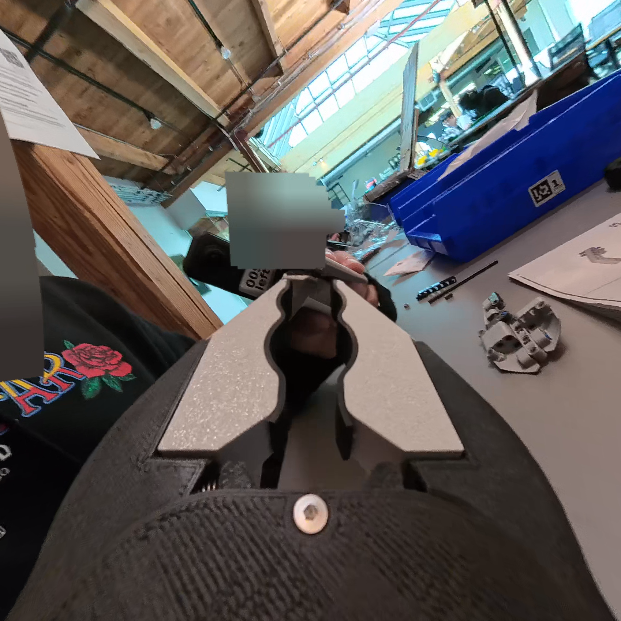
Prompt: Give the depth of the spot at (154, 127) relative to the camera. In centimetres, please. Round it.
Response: 378

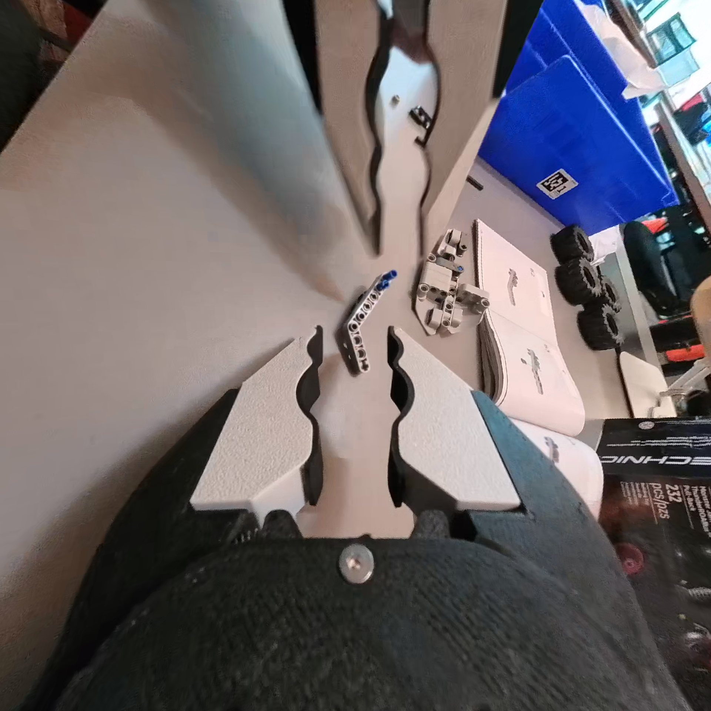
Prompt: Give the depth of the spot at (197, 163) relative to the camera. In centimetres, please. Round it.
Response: 16

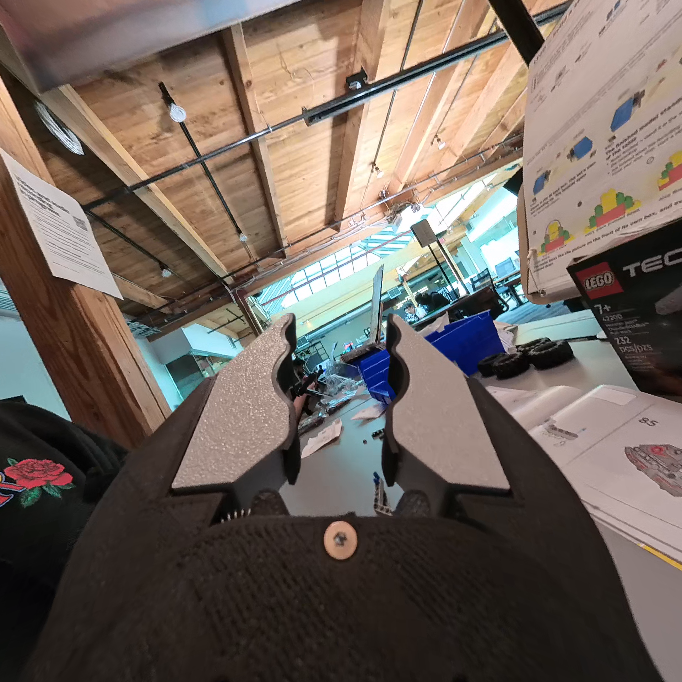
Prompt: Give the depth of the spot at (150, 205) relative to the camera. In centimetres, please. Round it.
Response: 285

